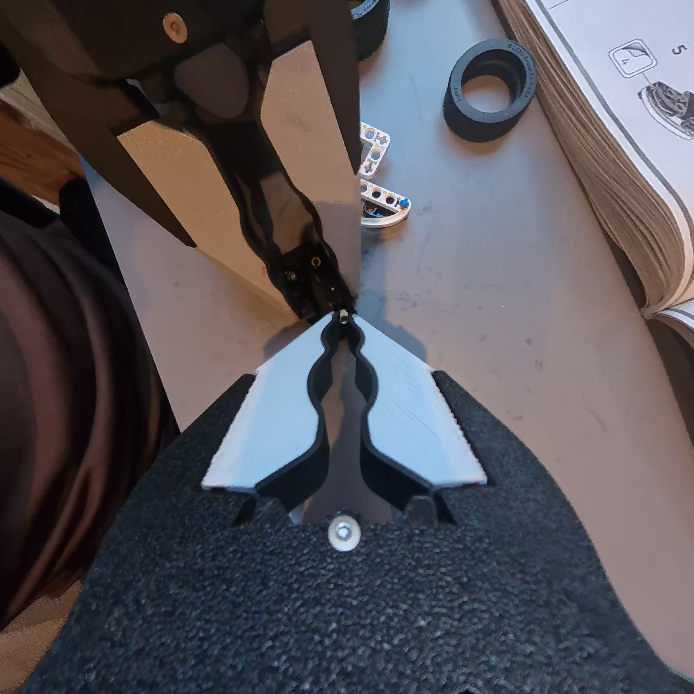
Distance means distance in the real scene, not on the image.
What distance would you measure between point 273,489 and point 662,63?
0.233 meters

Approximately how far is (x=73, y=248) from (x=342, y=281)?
10.95 inches

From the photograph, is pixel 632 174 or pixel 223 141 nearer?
pixel 632 174

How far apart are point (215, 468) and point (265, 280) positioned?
0.092 m

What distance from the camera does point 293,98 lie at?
97 mm

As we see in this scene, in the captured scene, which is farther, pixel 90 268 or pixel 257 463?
pixel 90 268

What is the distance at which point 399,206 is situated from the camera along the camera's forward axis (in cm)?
15.3

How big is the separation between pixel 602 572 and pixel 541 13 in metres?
0.222

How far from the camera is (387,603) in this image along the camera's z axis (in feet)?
0.143

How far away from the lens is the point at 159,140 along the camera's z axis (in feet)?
0.320

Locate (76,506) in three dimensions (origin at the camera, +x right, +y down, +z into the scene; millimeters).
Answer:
(-189, 112, 204)

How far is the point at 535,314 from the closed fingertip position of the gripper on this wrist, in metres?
0.104

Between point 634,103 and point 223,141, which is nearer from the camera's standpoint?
point 634,103

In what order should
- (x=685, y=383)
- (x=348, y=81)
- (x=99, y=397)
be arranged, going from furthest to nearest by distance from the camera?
(x=99, y=397) > (x=685, y=383) > (x=348, y=81)

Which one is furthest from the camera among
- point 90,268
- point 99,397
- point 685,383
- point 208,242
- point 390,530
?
point 90,268

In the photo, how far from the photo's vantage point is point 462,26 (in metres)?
0.159

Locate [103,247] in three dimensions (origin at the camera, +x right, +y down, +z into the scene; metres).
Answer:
(-0.237, -0.097, 0.284)

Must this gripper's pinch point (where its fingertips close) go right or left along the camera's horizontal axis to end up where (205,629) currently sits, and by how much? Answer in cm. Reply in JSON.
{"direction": "left", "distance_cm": 1.9}

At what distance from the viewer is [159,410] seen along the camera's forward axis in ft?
0.869

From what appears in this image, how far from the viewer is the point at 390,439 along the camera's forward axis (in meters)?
0.074

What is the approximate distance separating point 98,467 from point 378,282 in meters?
0.237

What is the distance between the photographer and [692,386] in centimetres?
15.3

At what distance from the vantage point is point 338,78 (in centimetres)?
9.6

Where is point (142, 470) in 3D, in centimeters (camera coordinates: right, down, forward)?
(-18.0, 10.8, 25.7)

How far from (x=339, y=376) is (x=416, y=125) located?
0.148 metres

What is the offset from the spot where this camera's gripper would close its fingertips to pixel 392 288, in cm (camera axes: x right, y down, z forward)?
(2.7, -2.0, 1.4)

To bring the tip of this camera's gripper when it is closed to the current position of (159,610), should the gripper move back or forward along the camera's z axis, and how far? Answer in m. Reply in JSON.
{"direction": "back", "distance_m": 0.110}
